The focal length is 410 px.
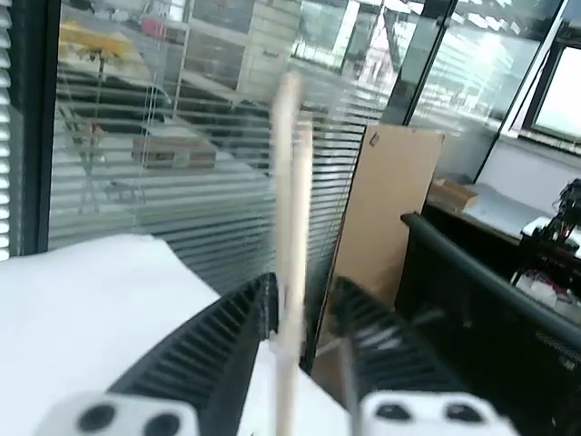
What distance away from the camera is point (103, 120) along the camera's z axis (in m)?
0.613

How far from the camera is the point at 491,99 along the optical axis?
173.7cm

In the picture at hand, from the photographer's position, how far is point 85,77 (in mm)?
570

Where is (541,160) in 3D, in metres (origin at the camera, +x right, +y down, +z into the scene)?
(1.132, -0.271, 1.920)

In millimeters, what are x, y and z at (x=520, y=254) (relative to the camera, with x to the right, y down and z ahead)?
(636, 105, 1182)

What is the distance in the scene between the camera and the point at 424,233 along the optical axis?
569 mm

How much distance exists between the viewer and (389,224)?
133.8 centimetres

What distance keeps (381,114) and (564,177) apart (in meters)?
1.209

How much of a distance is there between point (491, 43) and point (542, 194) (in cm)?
82.1

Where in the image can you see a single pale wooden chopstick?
(290, 185)

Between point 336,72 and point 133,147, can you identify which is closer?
point 133,147

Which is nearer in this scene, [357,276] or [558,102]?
[357,276]

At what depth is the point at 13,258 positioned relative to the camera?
56.7 cm

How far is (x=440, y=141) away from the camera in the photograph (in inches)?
56.29

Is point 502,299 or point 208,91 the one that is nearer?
point 502,299

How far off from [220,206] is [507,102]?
1621mm

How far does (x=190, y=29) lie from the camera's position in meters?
0.651

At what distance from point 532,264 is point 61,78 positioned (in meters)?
1.263
